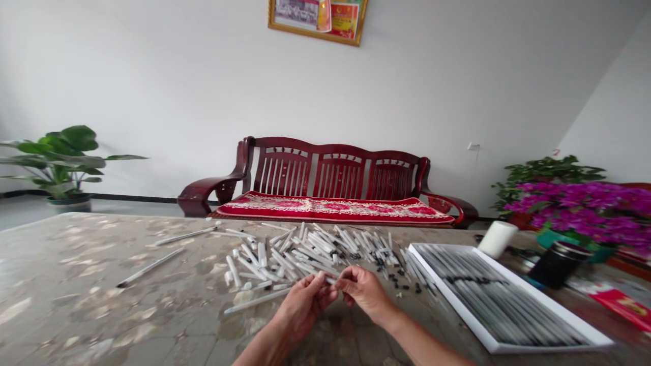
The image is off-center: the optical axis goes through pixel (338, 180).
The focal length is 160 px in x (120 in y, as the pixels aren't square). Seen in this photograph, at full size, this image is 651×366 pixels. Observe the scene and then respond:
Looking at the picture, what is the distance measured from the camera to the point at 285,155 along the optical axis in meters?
1.388

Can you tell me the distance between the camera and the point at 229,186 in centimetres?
114.0

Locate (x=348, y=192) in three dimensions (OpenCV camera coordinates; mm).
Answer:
(92, 145, 1468)

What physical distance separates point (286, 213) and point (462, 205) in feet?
3.906

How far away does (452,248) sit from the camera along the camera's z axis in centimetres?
57.0

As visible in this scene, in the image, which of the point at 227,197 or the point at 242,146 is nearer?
the point at 227,197

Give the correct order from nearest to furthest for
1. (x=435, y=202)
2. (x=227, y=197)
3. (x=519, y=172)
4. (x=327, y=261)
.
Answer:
(x=327, y=261) → (x=227, y=197) → (x=435, y=202) → (x=519, y=172)

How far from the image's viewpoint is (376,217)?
3.430ft

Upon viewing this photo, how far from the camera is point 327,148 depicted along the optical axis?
1414mm

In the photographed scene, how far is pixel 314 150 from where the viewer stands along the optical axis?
1409 millimetres

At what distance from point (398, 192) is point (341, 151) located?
0.780 meters

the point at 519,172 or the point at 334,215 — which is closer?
the point at 334,215

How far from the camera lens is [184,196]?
2.740 ft

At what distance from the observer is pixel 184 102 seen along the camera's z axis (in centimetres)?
146.5

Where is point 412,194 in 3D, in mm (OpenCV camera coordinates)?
(764, 180, 1642)

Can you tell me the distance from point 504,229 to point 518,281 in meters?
0.193

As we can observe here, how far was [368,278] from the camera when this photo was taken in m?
0.319

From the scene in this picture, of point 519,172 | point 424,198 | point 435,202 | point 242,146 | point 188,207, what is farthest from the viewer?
point 519,172

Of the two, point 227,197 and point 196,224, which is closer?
point 196,224

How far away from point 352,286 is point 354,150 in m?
1.322

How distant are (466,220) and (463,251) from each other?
0.729 meters

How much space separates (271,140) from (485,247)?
1545 mm

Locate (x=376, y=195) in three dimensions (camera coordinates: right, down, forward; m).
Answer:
(0.371, 0.187, 1.550)
